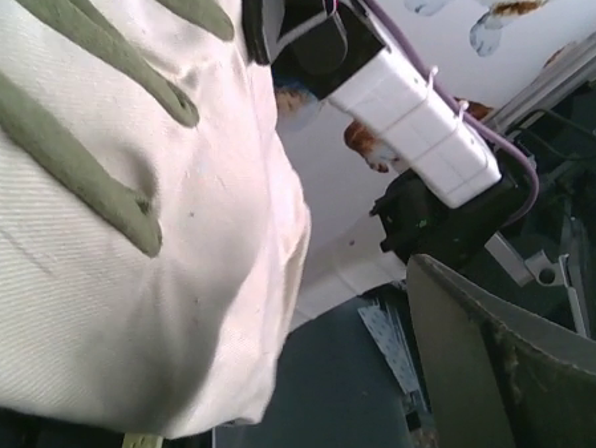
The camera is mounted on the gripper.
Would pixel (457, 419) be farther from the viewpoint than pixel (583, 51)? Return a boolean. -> false
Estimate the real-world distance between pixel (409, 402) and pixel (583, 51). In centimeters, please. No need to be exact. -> 66
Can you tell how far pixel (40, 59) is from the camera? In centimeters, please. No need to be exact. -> 9
